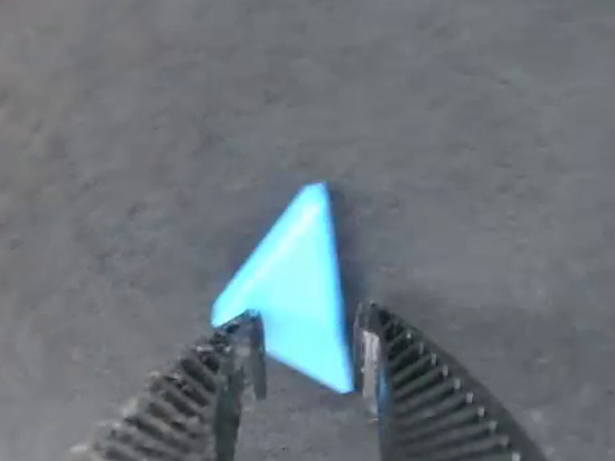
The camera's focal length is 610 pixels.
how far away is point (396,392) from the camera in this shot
About 0.102 metres.
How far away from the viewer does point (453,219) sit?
About 0.123 metres.
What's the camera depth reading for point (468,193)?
About 0.120 metres.
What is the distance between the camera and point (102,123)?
About 0.116 metres.
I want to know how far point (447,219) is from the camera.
About 0.123 metres.
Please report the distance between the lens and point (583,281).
About 0.128 metres.
